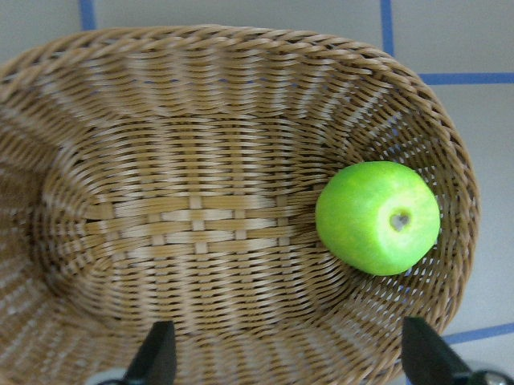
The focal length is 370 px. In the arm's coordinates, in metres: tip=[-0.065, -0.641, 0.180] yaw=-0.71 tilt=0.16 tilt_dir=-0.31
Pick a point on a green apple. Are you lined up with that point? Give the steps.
Green apple: pixel (377, 208)
Spot straight below the gripper: (252, 262)
Offset right in the image ≈ 0.077 m
Offset up in the image ≈ 0.042 m
Image right, in the arm's axes = (cos(yaw), sin(yaw)) = (cos(-0.71), sin(-0.71)) = (0.758, -0.652)
Image up, in the arm's axes = (-sin(yaw), cos(yaw)) = (0.652, 0.758)
Move = offset right × image right + offset up × image up = 0.077 × (0.758, -0.652) + 0.042 × (0.652, 0.758) = (0.086, -0.018) m
Goal = tip + move = (-0.065, -0.641) + (0.086, -0.018) = (0.021, -0.659) m
Distance to move = √(0.086² + (-0.018)²) = 0.088 m
Lined up (within 0.02 m)? 0.088 ≥ 0.02, so no
